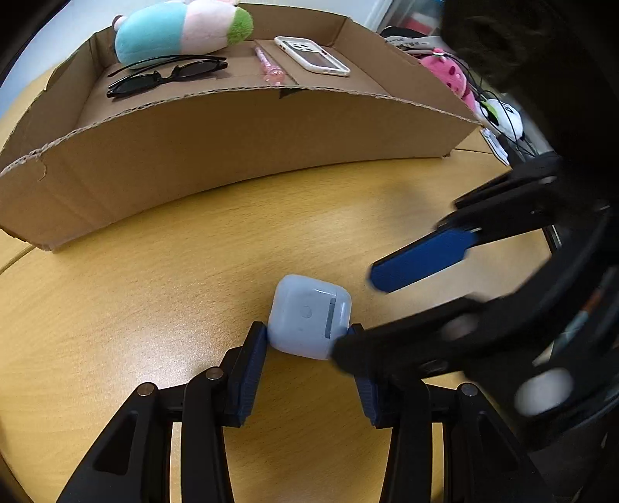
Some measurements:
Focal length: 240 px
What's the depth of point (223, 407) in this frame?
Point (223, 407) appears at a camera distance of 2.4 inches.
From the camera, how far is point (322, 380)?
Point (322, 380) is at a depth of 4.9 inches.
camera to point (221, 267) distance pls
In this image, the depth of point (221, 267) is roughly 5.2 inches.
